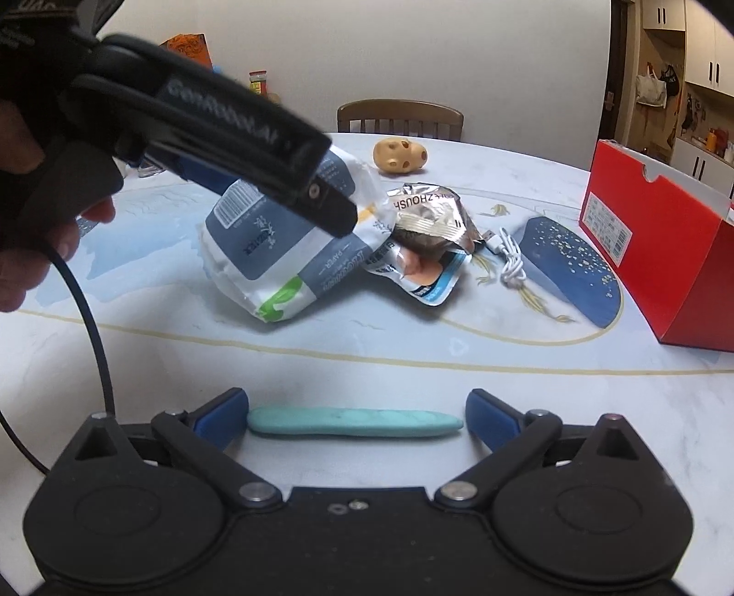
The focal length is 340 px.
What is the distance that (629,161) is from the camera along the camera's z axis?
22.1cm

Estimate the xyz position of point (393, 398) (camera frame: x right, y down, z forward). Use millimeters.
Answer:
(17, 41, 163)

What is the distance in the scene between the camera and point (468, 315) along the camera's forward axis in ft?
0.691

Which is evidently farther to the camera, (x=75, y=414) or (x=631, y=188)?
(x=631, y=188)

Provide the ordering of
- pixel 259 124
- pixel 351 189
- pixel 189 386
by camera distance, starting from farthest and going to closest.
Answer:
pixel 351 189 → pixel 189 386 → pixel 259 124

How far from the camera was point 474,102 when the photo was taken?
1.054 m

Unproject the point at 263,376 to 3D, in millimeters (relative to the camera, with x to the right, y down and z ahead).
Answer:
(-50, 33, 171)

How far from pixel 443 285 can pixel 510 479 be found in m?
0.164

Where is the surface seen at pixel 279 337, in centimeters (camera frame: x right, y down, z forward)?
(-4.6, 1.4, 19.4)

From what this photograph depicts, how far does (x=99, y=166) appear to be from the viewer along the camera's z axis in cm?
9.1

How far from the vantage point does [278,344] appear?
18.9 cm

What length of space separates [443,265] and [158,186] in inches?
17.67

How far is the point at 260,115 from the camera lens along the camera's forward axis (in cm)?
6.9

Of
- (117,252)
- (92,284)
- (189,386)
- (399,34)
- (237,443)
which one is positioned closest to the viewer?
(237,443)

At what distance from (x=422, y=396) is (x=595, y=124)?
4.880 ft

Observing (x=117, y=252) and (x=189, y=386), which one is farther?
(x=117, y=252)

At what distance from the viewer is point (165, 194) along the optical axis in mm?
397

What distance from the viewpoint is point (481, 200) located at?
0.369m

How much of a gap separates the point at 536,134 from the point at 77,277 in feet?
4.745

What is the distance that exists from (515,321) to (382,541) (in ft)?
0.632

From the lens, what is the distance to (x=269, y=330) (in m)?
0.198

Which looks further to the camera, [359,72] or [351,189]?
[359,72]

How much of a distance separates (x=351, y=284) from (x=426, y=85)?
117.9cm
